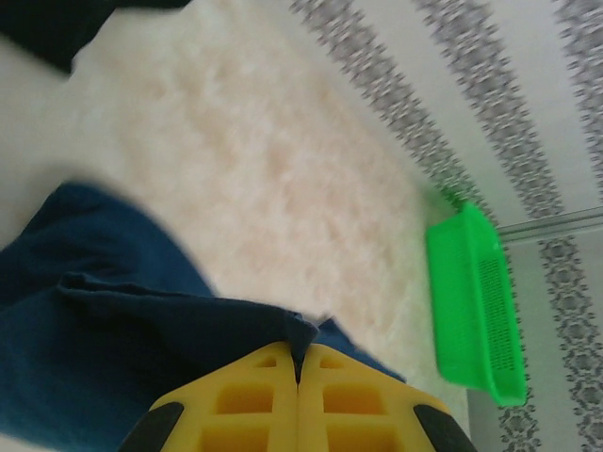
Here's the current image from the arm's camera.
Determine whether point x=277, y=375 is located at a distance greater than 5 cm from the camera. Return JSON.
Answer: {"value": true}
